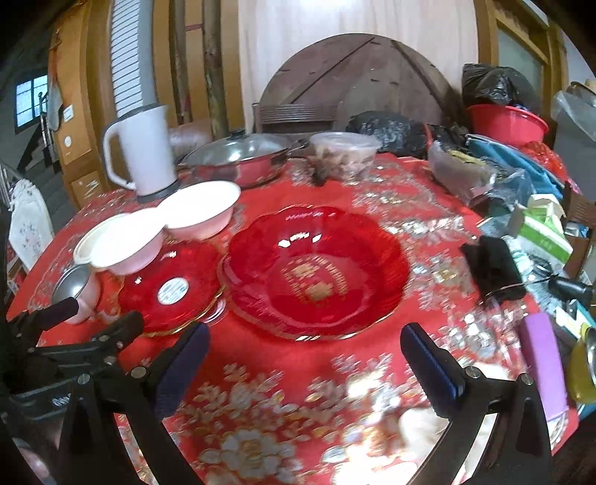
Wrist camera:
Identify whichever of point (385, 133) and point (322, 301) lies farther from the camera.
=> Of point (385, 133) and point (322, 301), the more distant from the viewpoint is point (385, 133).
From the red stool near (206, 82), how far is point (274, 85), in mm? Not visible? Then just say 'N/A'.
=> N/A
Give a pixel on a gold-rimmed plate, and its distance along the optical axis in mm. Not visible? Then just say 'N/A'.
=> (171, 287), 268 mm
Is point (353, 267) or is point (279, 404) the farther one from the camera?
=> From the camera's viewpoint, the farther of point (353, 267) and point (279, 404) is point (353, 267).
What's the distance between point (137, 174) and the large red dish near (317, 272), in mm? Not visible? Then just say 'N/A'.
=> Taking depth into account, point (137, 174) and the large red dish near (317, 272) are 521 mm apart.
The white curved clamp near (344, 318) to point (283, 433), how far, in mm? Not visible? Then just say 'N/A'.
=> N/A
